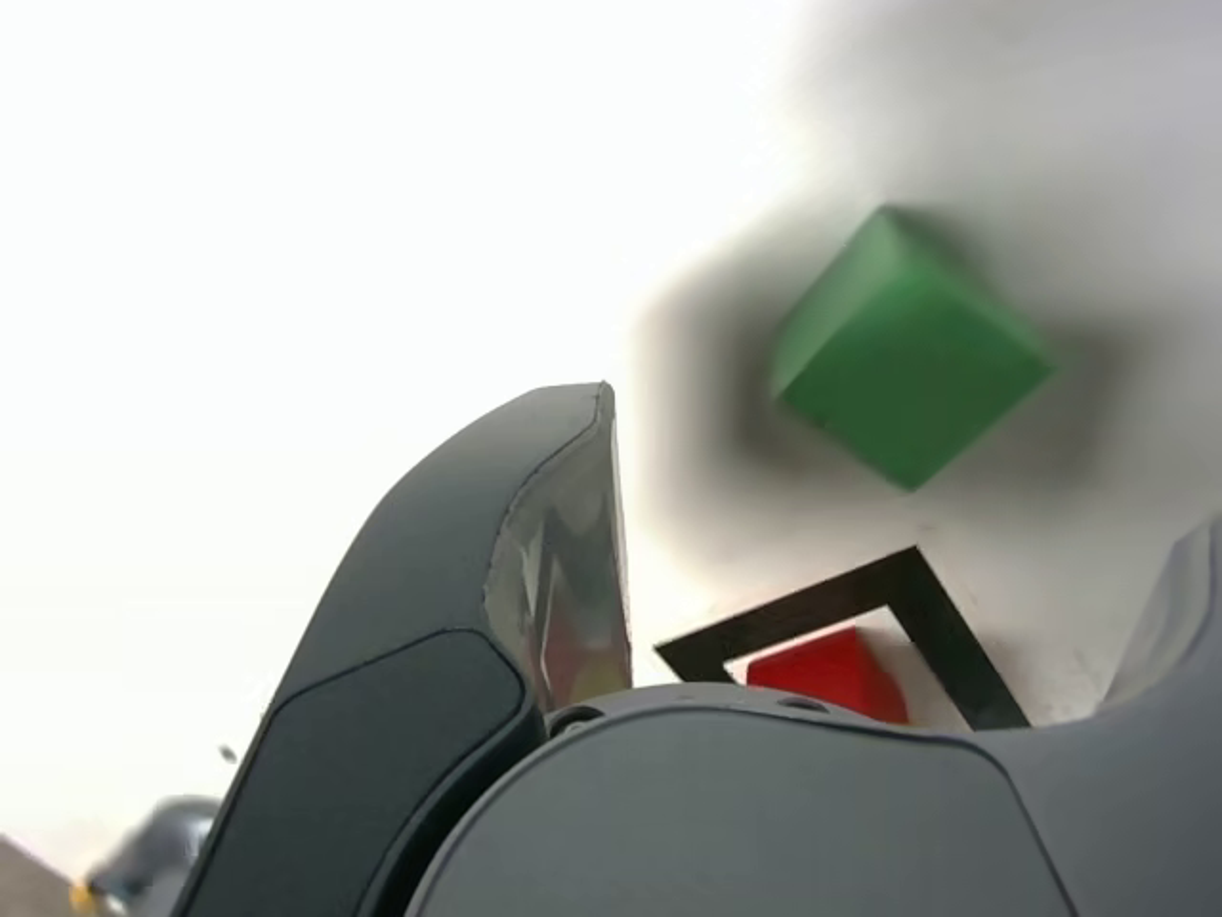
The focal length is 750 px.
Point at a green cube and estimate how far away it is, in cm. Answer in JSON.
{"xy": [898, 354], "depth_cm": 15.2}
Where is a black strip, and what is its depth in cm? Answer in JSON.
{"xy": [902, 583], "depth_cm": 23.1}
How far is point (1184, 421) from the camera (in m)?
0.19
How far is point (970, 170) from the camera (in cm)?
16.8
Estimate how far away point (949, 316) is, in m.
0.15
